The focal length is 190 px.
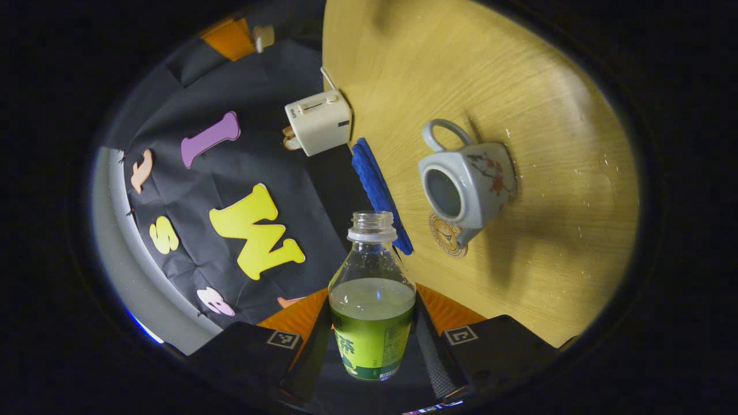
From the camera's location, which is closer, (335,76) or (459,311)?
(459,311)

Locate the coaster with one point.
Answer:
[447, 236]

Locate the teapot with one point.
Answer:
(467, 188)

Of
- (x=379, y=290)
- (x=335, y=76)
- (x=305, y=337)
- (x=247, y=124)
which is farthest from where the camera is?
(x=247, y=124)

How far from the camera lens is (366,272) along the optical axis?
0.103 metres

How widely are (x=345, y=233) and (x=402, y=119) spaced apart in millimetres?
486

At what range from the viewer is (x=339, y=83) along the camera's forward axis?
1.175 ft

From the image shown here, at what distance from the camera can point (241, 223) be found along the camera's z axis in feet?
1.831

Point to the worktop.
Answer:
(548, 115)

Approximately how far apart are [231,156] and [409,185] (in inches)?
24.46

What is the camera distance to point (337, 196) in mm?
607

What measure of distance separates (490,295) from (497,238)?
116mm

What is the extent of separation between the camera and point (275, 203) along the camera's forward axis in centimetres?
57.1

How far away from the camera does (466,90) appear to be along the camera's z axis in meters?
0.102

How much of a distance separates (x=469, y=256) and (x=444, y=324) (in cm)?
18.2

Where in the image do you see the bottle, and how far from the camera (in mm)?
(372, 299), 94 mm

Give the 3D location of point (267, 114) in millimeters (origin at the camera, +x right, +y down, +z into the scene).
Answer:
(-364, -393, 505)

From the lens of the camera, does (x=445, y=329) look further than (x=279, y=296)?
No

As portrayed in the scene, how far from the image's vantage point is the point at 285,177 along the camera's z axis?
1.840 ft

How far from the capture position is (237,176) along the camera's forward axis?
1.721ft

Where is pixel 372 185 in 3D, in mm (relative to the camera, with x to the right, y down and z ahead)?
(9, -69, 440)
